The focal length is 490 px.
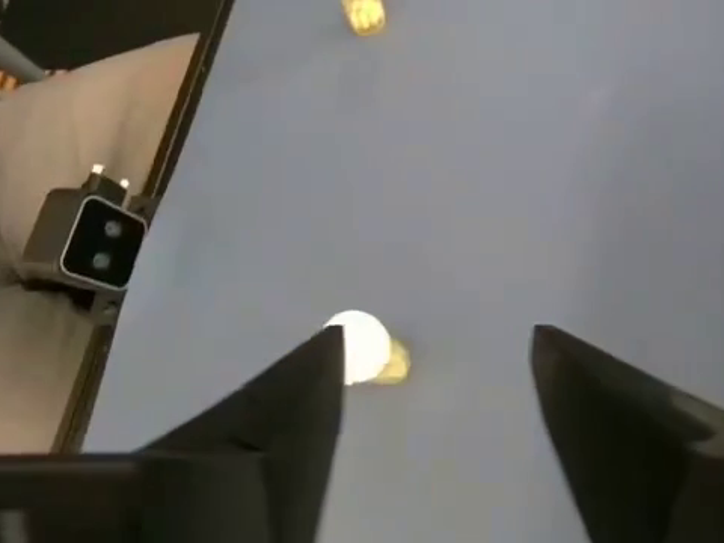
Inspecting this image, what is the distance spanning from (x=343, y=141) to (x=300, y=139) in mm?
27

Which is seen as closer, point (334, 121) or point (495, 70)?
point (495, 70)

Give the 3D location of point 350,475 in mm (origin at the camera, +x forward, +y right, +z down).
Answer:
(229, -5, 95)

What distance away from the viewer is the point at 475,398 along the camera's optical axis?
22.3 centimetres

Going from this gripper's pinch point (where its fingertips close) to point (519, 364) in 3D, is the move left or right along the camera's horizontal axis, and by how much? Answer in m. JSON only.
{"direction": "right", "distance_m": 0.053}

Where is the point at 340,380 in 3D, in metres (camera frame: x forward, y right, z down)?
(0.098, -0.004, 0.022)

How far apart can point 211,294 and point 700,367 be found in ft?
0.798

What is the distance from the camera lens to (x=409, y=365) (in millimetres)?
235

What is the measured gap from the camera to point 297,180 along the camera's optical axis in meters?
0.285

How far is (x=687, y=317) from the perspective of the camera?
0.206 m

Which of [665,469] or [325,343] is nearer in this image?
[665,469]

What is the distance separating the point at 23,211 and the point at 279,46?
23.5 cm

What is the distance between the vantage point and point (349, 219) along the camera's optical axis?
26.9cm

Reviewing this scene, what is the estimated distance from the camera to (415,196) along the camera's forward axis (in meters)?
0.261

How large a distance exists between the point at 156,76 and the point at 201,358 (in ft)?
0.653

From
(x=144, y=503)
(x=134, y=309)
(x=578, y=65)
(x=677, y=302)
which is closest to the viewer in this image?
(x=144, y=503)

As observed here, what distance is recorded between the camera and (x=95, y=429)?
275 mm

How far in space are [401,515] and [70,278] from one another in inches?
7.79

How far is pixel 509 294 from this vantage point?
0.761ft

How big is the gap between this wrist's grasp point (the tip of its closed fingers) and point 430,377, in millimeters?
128

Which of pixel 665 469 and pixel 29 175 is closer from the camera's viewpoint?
pixel 665 469

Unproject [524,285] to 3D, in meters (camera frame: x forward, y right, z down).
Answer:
(0.231, 0.078, 0.007)

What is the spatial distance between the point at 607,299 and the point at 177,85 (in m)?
0.294

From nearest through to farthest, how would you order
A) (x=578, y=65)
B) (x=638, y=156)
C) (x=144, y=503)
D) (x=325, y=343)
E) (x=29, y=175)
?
(x=144, y=503) < (x=325, y=343) < (x=638, y=156) < (x=578, y=65) < (x=29, y=175)

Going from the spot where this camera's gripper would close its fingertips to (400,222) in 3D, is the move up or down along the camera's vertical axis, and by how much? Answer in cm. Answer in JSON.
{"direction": "up", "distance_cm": 4.4}

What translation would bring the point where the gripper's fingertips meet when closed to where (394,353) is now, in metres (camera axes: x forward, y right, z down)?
(0.106, -0.006, 0.017)

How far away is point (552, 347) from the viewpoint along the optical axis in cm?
9.3
